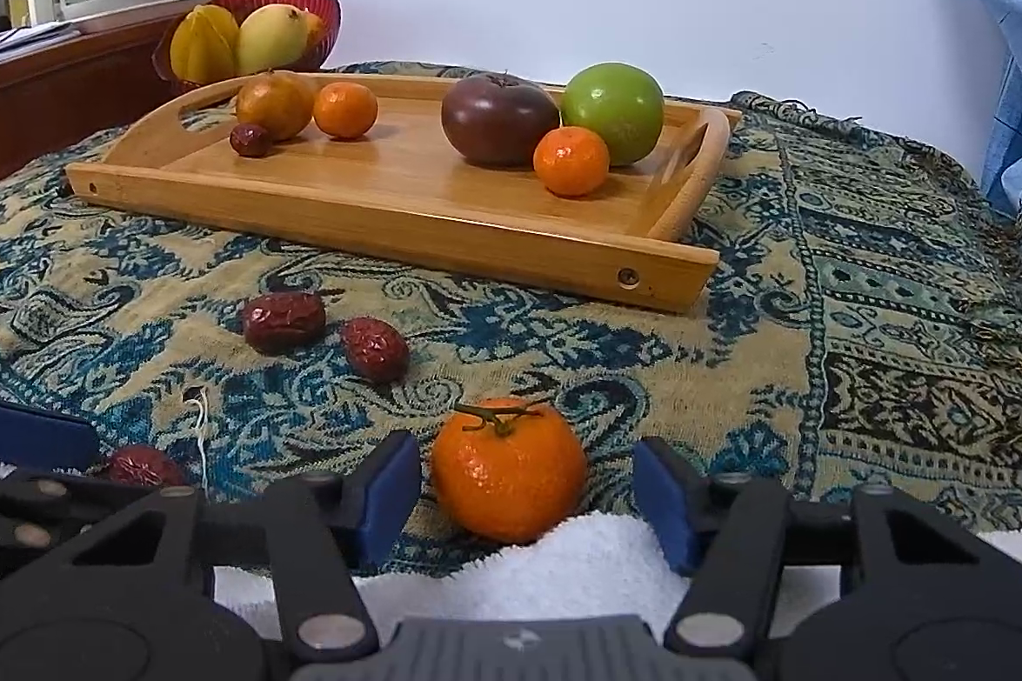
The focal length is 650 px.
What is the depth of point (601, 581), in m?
0.12
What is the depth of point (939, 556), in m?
0.07
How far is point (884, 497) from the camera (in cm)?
8.0
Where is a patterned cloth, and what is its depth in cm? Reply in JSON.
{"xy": [871, 333], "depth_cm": 23.5}
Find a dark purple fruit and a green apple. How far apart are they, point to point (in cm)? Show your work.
Dark purple fruit: pixel (495, 121), depth ≈ 33.4 cm
Green apple: pixel (616, 102), depth ≈ 32.9 cm
Offset in the image plane ≈ 6.4 cm
Depth offset = 33.4 - 32.9 = 0.5 cm
Distance = √(offset in the image plane² + depth offset²) = √(6.4² + 0.5²) = 6.4 cm
